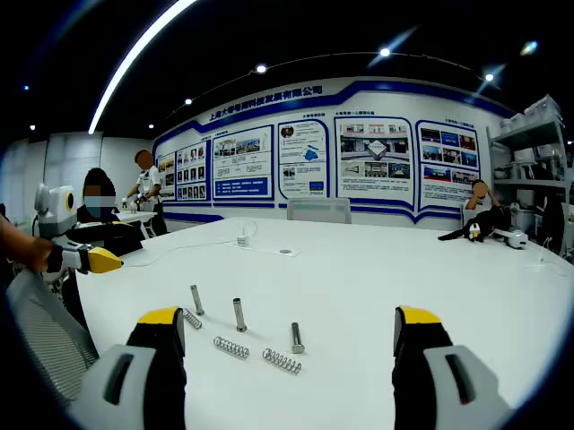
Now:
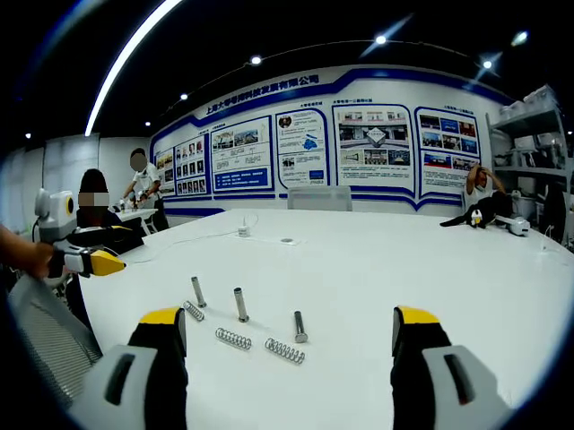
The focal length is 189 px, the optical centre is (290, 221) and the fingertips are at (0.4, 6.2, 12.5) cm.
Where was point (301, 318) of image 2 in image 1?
[298, 329]
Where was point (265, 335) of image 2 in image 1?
[263, 345]
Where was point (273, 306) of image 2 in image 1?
[270, 317]
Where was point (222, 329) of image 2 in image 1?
[220, 337]
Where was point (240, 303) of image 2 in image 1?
[239, 313]
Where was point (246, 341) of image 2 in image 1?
[243, 350]
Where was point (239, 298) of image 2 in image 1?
[238, 308]
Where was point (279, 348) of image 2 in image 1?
[276, 358]
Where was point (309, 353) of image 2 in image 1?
[306, 363]
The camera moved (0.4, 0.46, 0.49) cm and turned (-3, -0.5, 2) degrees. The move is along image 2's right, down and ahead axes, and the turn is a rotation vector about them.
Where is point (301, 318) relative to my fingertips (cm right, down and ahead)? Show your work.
Same point in image 1: (298, 329)
Lens distortion: too large to triangulate
Depth by eye ~ 24.7 cm
Right of the camera ~ 1.5 cm
Down from the camera ~ 13.9 cm
From the fingertips = (right, down, depth) - fingertips = (1.5, 13.9, 24.7) - (0.4, 6.2, 12.5) = (1.1, 7.7, 12.2) cm
Between the fingers? no
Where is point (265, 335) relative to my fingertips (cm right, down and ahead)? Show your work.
Same point in image 1: (263, 345)
Lens distortion: too large to triangulate
Depth by eye ~ 22.9 cm
Right of the camera ~ -3.5 cm
Down from the camera ~ 16.0 cm
From the fingertips = (right, down, depth) - fingertips = (-3.5, 16.0, 22.9) - (0.4, 6.2, 12.5) = (-3.9, 9.8, 10.4) cm
Between the fingers? no
